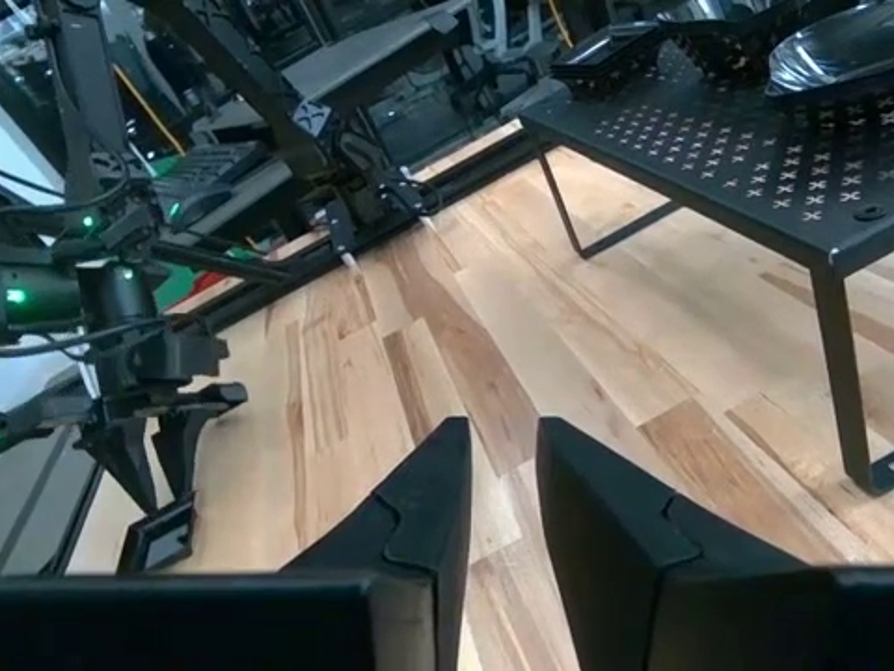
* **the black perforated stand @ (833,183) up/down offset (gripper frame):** up: 29 mm
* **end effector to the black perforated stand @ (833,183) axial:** 140 mm
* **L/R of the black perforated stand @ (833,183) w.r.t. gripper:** right
